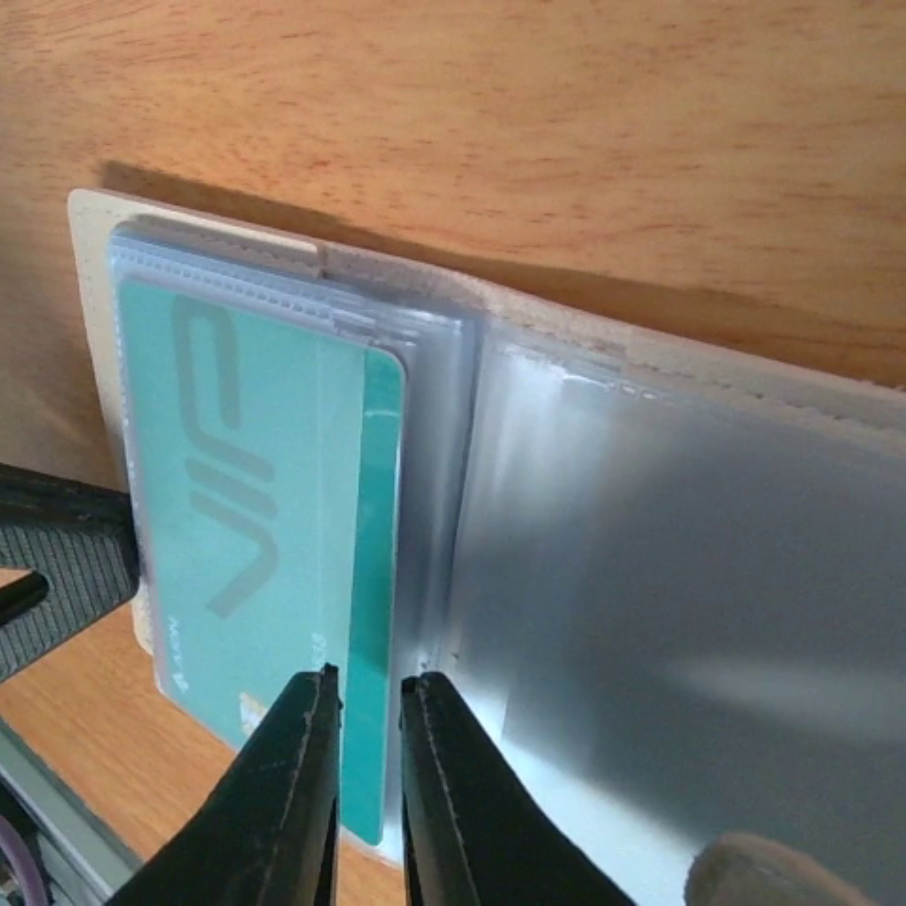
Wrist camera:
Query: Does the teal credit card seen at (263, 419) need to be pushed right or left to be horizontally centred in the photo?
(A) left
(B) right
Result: (B)
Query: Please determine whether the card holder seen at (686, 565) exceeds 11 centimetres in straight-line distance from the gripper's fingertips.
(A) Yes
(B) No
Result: (B)
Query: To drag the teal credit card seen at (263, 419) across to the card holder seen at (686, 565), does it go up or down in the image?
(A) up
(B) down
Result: (B)
